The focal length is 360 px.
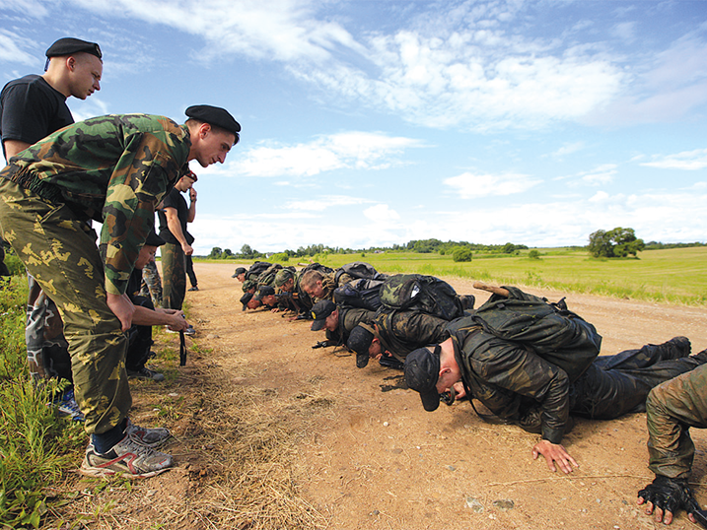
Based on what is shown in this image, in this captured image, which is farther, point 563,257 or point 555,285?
point 563,257

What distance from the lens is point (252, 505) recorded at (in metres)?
2.07

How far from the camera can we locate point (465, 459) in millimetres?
2627

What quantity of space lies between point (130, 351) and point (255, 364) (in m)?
1.56

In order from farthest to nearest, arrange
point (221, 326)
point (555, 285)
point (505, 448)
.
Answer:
1. point (555, 285)
2. point (221, 326)
3. point (505, 448)

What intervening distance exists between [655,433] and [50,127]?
4.56m

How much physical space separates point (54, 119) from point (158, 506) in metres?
2.75

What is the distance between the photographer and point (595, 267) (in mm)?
12945

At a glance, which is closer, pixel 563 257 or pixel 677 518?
pixel 677 518

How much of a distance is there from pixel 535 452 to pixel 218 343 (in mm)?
4530

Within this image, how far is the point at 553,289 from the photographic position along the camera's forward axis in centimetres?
1081

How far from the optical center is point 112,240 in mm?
1979

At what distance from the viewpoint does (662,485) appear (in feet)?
7.12

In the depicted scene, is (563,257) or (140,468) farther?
(563,257)

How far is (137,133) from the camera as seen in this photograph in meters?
2.12

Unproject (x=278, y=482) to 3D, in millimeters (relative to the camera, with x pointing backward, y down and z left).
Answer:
(-2313, 1391, 483)

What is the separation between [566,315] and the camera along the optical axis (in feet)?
9.71

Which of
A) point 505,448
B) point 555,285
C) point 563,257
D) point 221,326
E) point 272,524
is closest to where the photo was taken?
point 272,524

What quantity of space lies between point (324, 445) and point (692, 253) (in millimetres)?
16134

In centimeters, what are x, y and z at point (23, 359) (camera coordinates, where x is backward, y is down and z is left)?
(-327, 88, 307)

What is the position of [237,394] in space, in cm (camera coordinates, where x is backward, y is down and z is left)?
(-363, 131, 118)

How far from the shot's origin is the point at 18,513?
1804mm

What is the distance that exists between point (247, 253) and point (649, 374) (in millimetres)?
36519
